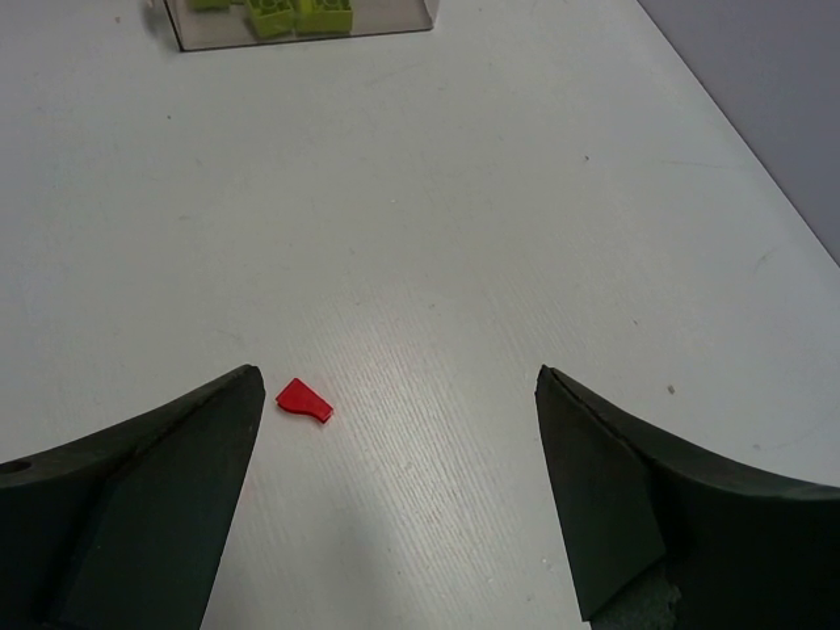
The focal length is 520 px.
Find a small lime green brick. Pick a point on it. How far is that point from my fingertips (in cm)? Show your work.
Where the fingertips would meet: pixel (398, 380), depth ≈ 14.9 cm
Small lime green brick: pixel (272, 25), depth ≈ 42.9 cm
Ahead = object depth − fingertip depth = 42.9 − 14.9 = 28.0 cm
Right of the fingertips ≈ -11.8 cm
Down from the fingertips ≈ -26.7 cm
Straight-line distance = √(ahead² + right² + down²) = √(28.0² + (-11.8)² + (-26.7)²) = 40.4 cm
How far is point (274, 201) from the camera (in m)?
0.384
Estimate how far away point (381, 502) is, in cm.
31.9
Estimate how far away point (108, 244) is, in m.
0.351
